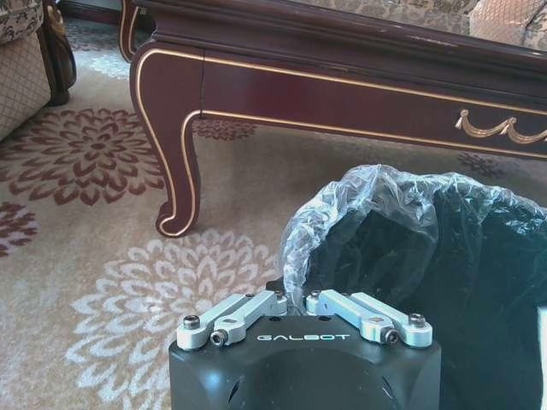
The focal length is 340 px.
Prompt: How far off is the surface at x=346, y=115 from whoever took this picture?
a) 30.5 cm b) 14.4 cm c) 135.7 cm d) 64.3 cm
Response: d

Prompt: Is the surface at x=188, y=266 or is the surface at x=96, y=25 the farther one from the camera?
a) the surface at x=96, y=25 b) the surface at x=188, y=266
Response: a

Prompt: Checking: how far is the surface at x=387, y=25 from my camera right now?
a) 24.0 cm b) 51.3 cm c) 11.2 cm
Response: b

